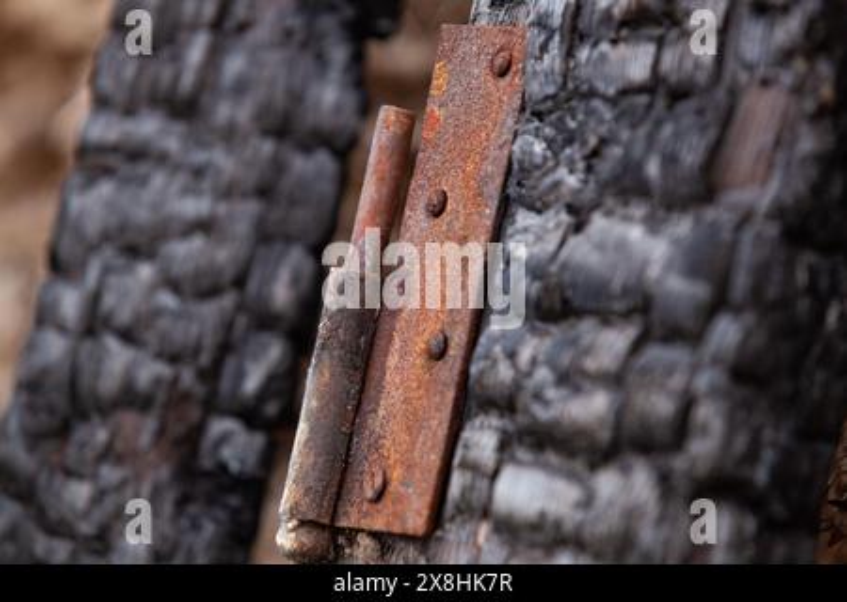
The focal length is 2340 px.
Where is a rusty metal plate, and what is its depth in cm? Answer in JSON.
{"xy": [433, 335], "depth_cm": 52.9}
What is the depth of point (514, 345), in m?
0.510
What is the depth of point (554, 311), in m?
0.504
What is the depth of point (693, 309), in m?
0.476
